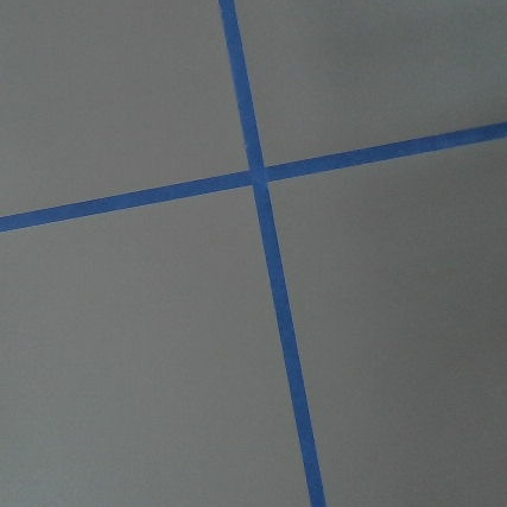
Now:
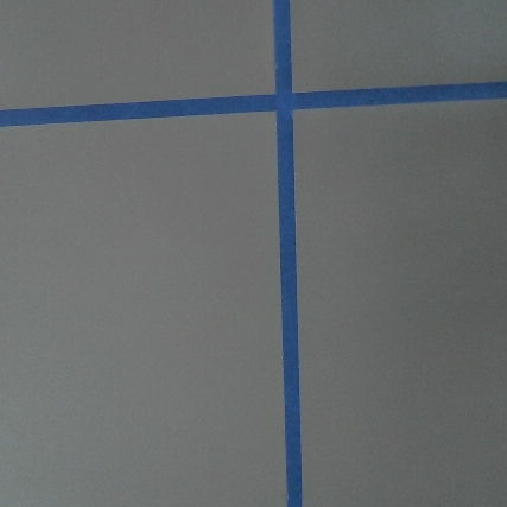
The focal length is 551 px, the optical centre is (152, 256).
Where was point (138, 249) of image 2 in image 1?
[143, 326]
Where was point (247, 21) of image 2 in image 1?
[214, 110]
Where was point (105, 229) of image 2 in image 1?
[110, 311]
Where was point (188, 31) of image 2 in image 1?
[163, 126]
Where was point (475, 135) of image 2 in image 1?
[441, 183]
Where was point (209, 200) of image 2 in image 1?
[202, 272]
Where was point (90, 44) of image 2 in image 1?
[78, 149]
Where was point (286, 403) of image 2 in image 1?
[303, 456]
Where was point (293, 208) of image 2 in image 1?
[281, 270]
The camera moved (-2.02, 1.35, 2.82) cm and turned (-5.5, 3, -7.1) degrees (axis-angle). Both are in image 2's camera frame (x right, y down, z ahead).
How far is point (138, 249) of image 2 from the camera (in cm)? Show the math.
Match in image 1: (143, 326)
Lens distortion: small
Without the rotation = (143, 326) rotated by (5.5, -3, 7.1) degrees = (109, 270)
Shift in x = 109 - 138 = -29 px
Pixels from centre = 109 - 152 = -43 px
Depth = (focal length * move right - pixels from centre * move ahead) / shift = (551 * (-2.02) - (-43) * 2.82) / (-29) = (-1113.02 - (-121.26)) / (-29) = -991.76 / (-29) = 34.2 cm
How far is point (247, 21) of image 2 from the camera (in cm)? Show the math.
Match in image 1: (214, 110)
Lens distortion: small
Without the rotation = (214, 110) rotated by (5.5, -3, 7.1) degrees = (208, 60)
Shift in x = 208 - 247 = -39 px
Pixels from centre = 208 - 152 = 56 px
Depth = (focal length * move right - pixels from centre * move ahead) / shift = (551 * (-2.02) - 56 * 2.82) / (-39) = (-1113.02 - 157.92) / (-39) = -1270.94 / (-39) = 32.6 cm
